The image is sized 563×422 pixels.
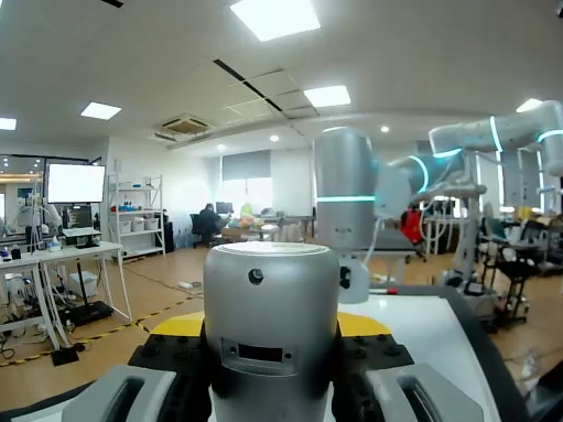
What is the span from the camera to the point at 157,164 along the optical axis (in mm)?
4699

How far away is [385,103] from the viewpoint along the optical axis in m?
3.18

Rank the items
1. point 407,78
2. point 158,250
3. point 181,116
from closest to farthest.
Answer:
point 407,78
point 181,116
point 158,250

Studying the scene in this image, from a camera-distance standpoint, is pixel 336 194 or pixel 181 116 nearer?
pixel 336 194

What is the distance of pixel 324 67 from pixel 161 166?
414.9 cm

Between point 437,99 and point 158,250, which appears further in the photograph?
point 158,250

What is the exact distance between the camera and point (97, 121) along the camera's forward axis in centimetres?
292.7

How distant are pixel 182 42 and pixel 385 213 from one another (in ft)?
7.78

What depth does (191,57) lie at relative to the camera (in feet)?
6.44

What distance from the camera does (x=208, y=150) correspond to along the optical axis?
5.37 m

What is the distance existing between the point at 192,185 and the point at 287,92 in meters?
3.59

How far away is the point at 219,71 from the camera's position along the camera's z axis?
232.6cm

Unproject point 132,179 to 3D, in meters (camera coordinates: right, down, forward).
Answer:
(-3.144, -0.690, 4.195)

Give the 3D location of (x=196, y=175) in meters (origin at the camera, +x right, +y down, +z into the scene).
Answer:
(-2.156, -0.904, 5.631)

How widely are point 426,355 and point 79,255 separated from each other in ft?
6.57

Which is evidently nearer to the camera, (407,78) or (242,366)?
(242,366)

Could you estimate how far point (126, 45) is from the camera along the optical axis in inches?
57.07

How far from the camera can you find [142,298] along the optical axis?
7.413 feet

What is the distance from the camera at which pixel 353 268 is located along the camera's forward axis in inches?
13.46

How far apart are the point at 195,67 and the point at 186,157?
139.16 inches

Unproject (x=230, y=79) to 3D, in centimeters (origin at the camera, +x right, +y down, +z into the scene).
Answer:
(-62.8, -166.0, 256.5)

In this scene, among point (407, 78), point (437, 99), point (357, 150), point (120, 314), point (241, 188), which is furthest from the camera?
point (241, 188)

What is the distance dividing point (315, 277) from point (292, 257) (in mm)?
11
